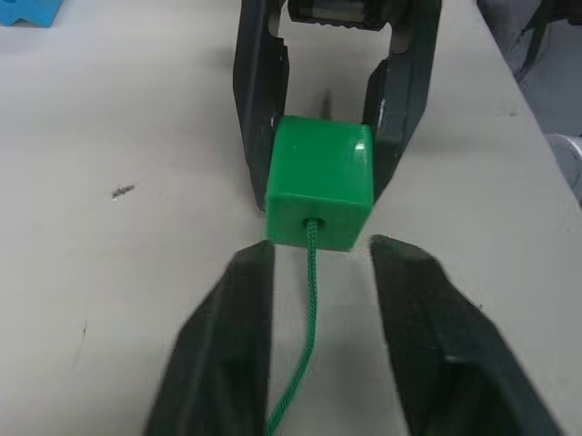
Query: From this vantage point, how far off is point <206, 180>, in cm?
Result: about 12.6 cm
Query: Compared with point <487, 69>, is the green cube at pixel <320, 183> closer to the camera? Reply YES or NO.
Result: YES
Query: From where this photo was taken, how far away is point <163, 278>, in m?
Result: about 0.108 m
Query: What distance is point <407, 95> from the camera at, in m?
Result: about 0.103 m
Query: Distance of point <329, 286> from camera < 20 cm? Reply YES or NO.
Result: YES
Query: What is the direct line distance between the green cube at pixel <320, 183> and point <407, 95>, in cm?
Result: about 3.8 cm
